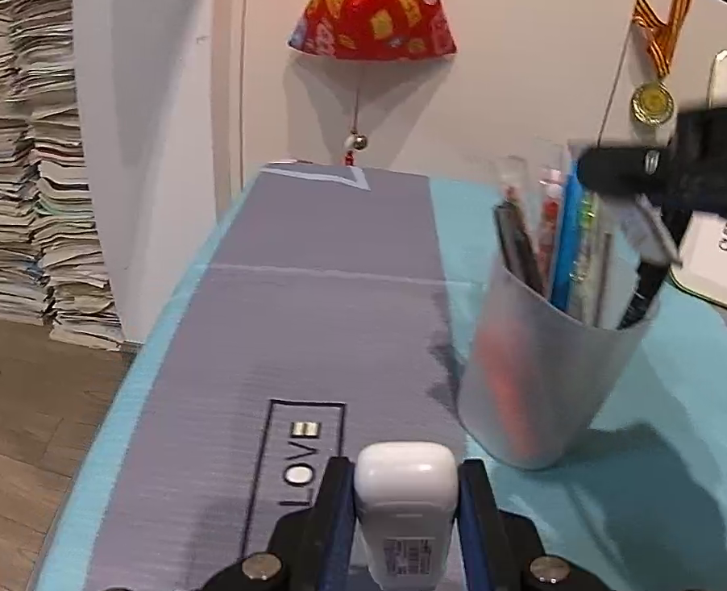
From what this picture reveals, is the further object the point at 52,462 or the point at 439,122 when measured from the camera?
the point at 52,462

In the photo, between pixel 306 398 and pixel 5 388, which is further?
pixel 5 388

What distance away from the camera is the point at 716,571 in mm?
170

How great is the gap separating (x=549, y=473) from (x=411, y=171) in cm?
56.1

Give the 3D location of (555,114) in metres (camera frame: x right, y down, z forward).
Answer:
(0.263, -0.263, 0.629)

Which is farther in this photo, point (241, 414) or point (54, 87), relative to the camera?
point (54, 87)

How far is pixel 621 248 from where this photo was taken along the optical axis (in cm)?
20.9

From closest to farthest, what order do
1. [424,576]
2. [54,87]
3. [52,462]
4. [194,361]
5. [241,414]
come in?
[424,576] → [241,414] → [194,361] → [54,87] → [52,462]

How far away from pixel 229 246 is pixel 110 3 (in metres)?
0.479

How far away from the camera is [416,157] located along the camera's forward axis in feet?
2.296

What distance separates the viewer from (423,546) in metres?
0.116

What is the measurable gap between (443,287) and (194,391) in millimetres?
182

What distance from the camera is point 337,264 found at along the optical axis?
0.353 m

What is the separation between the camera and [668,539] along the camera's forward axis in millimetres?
188

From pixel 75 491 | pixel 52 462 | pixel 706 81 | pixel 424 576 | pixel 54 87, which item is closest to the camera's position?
pixel 424 576

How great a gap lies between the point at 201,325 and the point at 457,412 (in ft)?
0.523

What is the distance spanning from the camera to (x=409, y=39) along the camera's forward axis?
1.716ft

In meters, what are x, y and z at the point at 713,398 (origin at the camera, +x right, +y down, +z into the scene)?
(0.239, 0.065, 0.271)

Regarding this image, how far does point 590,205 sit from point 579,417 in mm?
98

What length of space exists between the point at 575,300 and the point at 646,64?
0.559 metres

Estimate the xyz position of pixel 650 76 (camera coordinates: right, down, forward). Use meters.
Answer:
(0.393, -0.324, 0.568)

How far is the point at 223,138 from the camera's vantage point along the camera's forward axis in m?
0.684

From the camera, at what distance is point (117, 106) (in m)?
0.623
